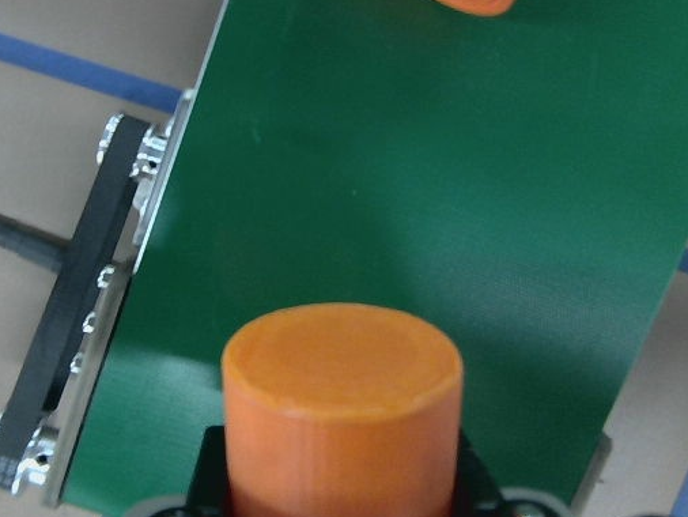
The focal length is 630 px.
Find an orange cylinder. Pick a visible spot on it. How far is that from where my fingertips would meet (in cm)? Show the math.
Where the fingertips would meet: pixel (330, 460), depth: about 16.0 cm
Orange cylinder: pixel (341, 393), depth: about 13.0 cm
Ahead = object depth - fingertip depth = 13.0 - 16.0 = -3.0 cm
Right of the fingertips: about 0.0 cm
Down from the fingertips: about -2.4 cm
Distance = sqrt(ahead^2 + right^2 + down^2) = sqrt((-3.0)^2 + 0.0^2 + (-2.4)^2) = 3.8 cm
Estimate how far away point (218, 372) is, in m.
0.189
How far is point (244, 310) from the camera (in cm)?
18.6
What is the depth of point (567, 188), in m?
0.182
